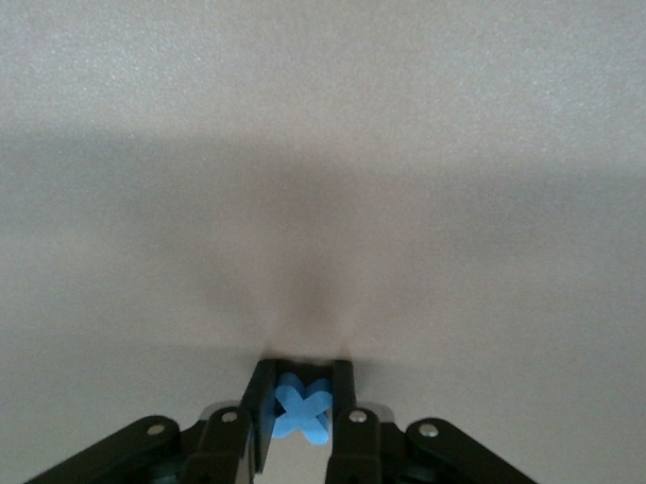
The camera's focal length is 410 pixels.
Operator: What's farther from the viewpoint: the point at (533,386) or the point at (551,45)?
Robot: point at (533,386)
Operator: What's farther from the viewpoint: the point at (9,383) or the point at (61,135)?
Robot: point at (9,383)
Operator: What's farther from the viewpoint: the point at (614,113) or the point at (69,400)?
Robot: point at (69,400)
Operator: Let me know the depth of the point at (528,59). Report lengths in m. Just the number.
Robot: 0.125
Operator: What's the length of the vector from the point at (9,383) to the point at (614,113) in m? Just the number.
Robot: 0.237
